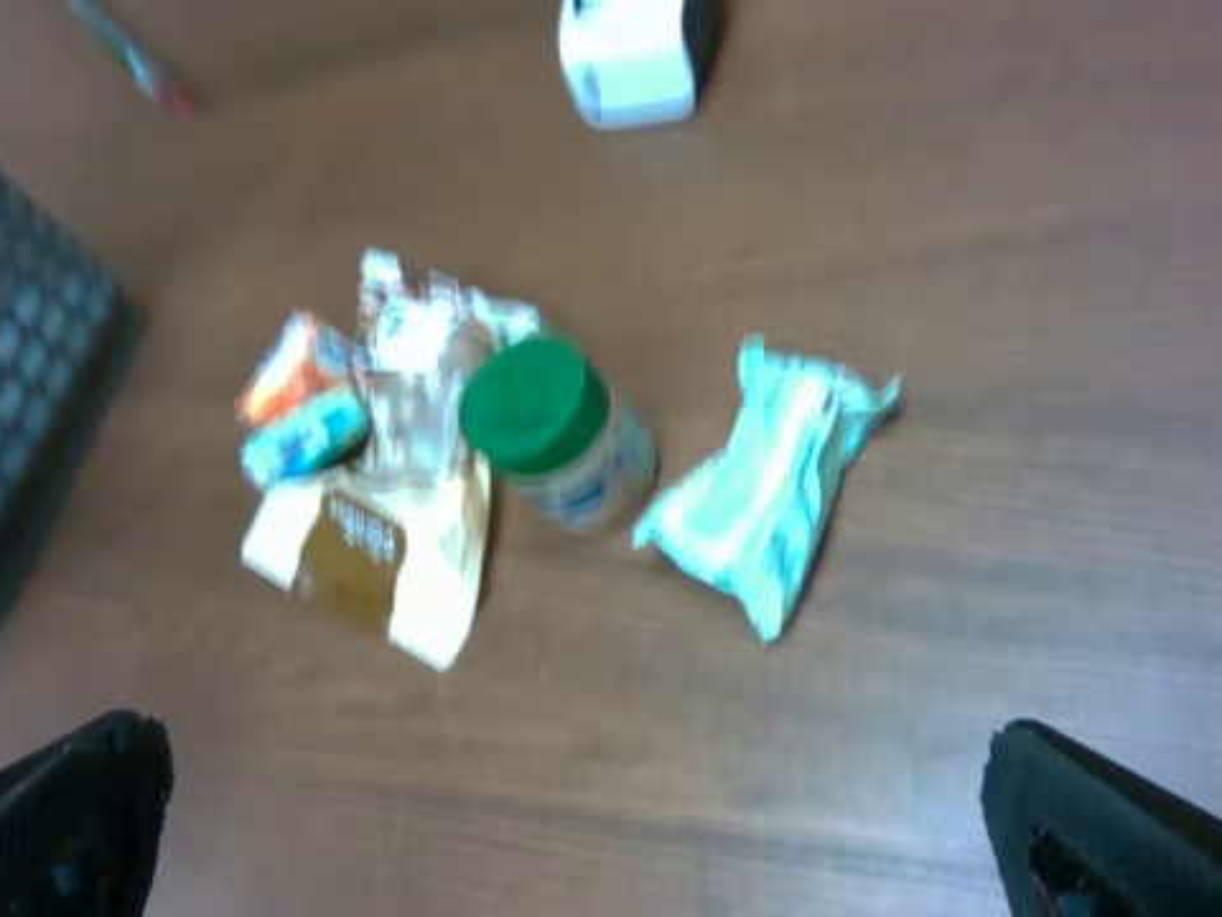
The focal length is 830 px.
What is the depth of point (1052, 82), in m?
0.424
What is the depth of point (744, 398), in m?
0.386
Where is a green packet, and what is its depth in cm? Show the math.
Location: (734, 523)
Edges: (707, 581), (818, 360)
Size in pixels = √((818 - 707)² + (581 - 360)²) = 247 px
True size ≈ 11.3 cm
Depth = focal length × true size / size in pixels = 830 × 11.3 / 247 = 38.0 cm
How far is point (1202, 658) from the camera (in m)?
0.281
